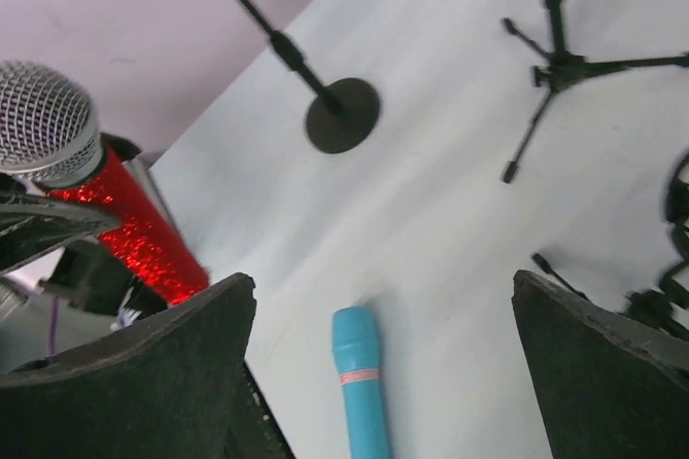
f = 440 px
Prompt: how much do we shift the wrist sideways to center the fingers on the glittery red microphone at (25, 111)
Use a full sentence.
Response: The lateral offset of the glittery red microphone at (25, 111) from the gripper fingertips is 146 mm left.

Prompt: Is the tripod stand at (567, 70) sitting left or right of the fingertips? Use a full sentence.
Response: Relative to my fingers, the tripod stand at (567, 70) is on my right.

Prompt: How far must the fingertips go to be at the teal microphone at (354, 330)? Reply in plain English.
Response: Distance from the fingertips to the teal microphone at (354, 330): 286 mm.

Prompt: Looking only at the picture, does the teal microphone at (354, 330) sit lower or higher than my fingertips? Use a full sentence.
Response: The teal microphone at (354, 330) is lower in the picture.

